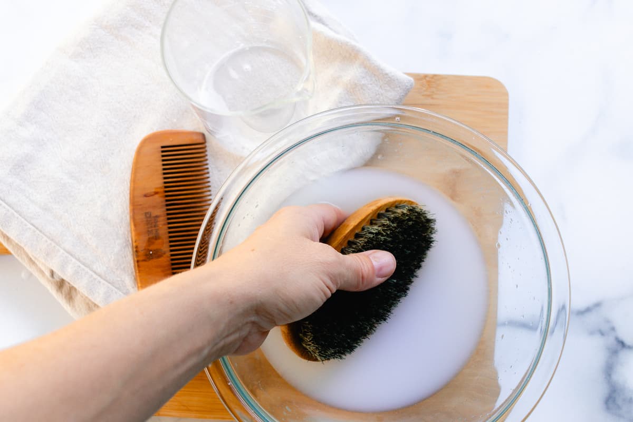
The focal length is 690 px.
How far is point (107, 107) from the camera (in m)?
0.468
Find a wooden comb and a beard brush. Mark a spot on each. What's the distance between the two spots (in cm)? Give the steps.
Wooden comb: pixel (168, 202), depth ≈ 44.8 cm
Beard brush: pixel (373, 301), depth ≈ 40.3 cm
Gap across the image ≈ 14.3 cm
Depth gap = 44.8 - 40.3 = 4.5 cm
Straight-line distance = √(gap across the image² + depth gap²) = √(14.3² + 4.5²) = 15.0 cm
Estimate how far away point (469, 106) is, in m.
0.465
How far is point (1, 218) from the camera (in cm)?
45.8
